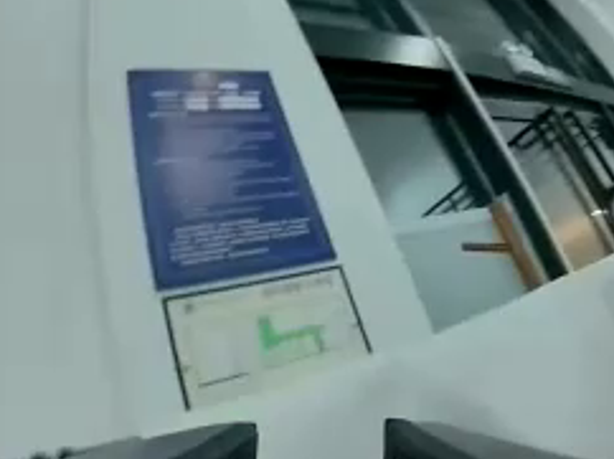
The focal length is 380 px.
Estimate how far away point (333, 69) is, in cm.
138.9
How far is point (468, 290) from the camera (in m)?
1.249
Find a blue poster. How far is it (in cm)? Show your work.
Pixel: (224, 191)
Opposite edges: (140, 183), (297, 155)
Span in the image = sqrt((297 - 140)**2 + (183 - 155)**2) = 159 px
True span ~ 28.5 cm
Depth = focal length * true span / span in the image = 380 * 28.5 / 159 = 68.1 cm
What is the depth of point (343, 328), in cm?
60.3
